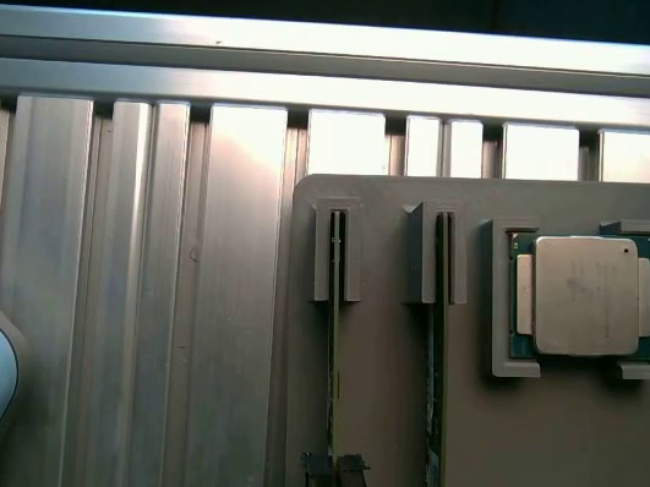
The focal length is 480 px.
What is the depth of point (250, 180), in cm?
19.5
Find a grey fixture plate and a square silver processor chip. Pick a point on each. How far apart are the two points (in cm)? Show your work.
Grey fixture plate: pixel (577, 454), depth ≈ 18.2 cm
Square silver processor chip: pixel (585, 306), depth ≈ 17.1 cm
Offset across the image ≈ 5.7 cm
Depth offset = 18.2 − 17.1 = 1.1 cm
Straight-line distance = √(offset across the image² + depth offset²) = √(5.7² + 1.1²) = 5.8 cm
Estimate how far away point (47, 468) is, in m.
0.188
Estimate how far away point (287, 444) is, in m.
0.186
